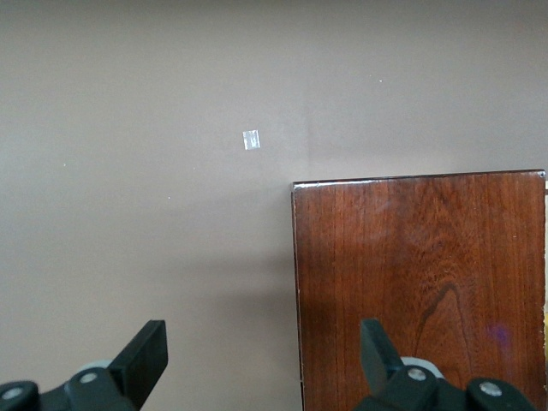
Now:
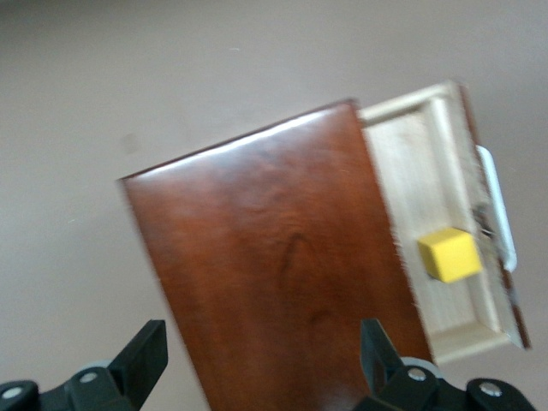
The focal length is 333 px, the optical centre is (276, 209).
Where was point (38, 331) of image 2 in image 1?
[100, 297]
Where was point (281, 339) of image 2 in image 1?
hidden
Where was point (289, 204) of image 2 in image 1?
[451, 253]
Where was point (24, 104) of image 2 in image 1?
[161, 73]
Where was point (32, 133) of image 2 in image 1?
[160, 102]
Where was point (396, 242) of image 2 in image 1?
[543, 320]
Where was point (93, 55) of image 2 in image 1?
[243, 46]
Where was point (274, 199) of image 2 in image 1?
[438, 245]
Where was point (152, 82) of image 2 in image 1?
[292, 88]
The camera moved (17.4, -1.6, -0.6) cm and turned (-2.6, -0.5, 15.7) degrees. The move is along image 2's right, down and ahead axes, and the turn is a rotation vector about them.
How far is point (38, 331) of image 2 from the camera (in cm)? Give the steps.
In image 1: (100, 297)
Lens distortion: small
Without the rotation = (100, 297) rotated by (2.6, 0.5, -15.7) degrees = (134, 324)
Parallax in x = 134 - 38 = 96 px
Pixels from centre = 134 - 276 = -142 px
Depth = (focal length * move right - pixels from centre * move ahead) / parallax = (333 * 17.4 - (-142) * (-0.6)) / 96 = (5794.2 - 85.2) / 96 = 5709 / 96 = 59.5 cm
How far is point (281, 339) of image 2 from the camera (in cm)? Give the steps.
In image 1: hidden, so can't triangulate
Depth: about 36.3 cm
